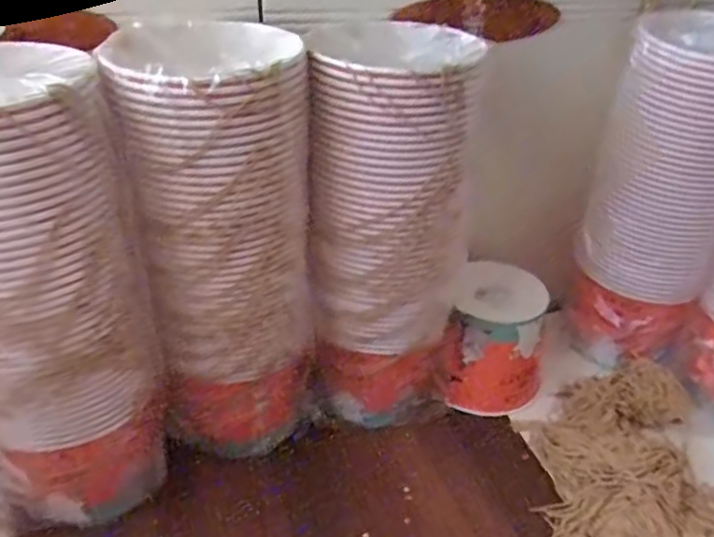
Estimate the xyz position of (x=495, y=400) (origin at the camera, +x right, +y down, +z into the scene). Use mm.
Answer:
(169, 161, 741)

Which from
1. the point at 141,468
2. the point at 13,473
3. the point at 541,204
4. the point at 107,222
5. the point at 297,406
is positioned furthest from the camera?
the point at 541,204

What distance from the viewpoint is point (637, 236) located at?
72.9cm

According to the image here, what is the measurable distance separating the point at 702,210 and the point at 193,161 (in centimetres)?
55.9

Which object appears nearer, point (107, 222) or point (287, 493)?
point (107, 222)

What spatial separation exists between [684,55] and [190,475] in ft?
2.211

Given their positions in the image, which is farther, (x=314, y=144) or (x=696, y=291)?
(x=696, y=291)

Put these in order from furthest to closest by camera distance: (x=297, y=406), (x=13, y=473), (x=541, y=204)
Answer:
(x=541, y=204) → (x=297, y=406) → (x=13, y=473)

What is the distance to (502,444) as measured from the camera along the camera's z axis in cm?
73.6

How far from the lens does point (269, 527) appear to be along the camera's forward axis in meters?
0.620

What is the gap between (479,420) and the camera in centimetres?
74.9

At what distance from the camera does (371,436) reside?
2.361ft

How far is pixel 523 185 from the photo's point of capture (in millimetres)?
840

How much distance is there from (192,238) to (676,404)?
1.960 ft

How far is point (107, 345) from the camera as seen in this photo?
0.519 meters

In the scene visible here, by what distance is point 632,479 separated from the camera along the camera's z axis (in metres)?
0.632

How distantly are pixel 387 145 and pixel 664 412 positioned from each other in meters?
0.487

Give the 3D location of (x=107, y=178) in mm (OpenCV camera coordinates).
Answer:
(-191, -69, 465)

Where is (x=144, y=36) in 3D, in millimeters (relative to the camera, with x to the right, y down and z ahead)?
(-184, -200, 526)

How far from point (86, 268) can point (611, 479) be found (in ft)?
1.803

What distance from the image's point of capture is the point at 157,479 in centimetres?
63.7

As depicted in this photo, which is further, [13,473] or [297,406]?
[297,406]

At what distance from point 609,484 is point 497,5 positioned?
0.512 meters
